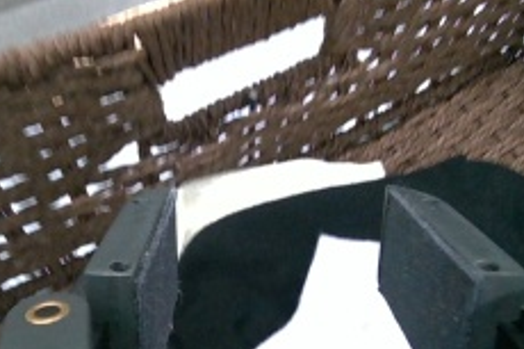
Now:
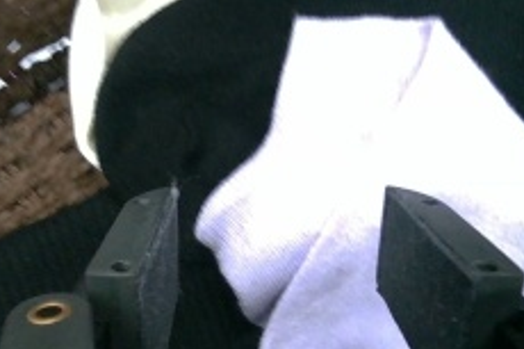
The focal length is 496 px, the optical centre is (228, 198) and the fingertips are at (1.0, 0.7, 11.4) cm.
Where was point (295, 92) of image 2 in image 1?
[316, 285]
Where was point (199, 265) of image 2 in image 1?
out of view
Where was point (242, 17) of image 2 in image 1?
[282, 229]
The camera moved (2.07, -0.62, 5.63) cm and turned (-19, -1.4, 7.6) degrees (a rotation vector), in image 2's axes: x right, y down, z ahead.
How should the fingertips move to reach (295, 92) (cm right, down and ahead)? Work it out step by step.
Same point in image 1: (316, 285)
Lens distortion: small
Without the rotation = (316, 285) rotated by (19, 1.4, -7.6) degrees = (329, 106)
Shift in x = 329 - 295 = 34 px
Pixels from centre = 329 - 228 = 101 px
Depth = (focal length × move right - pixels from centre × move ahead) / shift = (496 × 2.07 - 101 × 5.63) / 34 = (1026.72 - 568.63) / 34 = 458.09 / 34 = 13.5 cm
Right of the camera = (x - centre x) × depth / focal length = (295 - 228) × 13.5 / 496 = 1.8 cm
Down from the camera = (y - centre y) × depth / focal length = (92 - 198) × 13.5 / 496 = -2.9 cm
Offset = (right, down, depth) - fingertips = (1.8, -2.9, 13.5) - (1.0, 0.7, 11.4) = (0.8, -3.6, 2.1) cm
If I closed now, would that point be between the fingertips? no
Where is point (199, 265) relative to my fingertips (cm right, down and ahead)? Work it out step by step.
Same point in image 1: out of view, so can't triangulate
Estimated depth ≈ 13.7 cm
Right of the camera = (x - centre x) × depth / focal length = (199 - 228) × 13.7 / 496 = -0.8 cm
Down from the camera = (y - centre y) × depth / focal length = (265 - 198) × 13.7 / 496 = 1.9 cm
Offset = (right, down, depth) - fingertips = (-0.8, 1.9, 13.7) - (1.0, 0.7, 11.4) = (-1.8, 1.2, 2.3) cm
If I closed now, would that point be between the fingertips? no
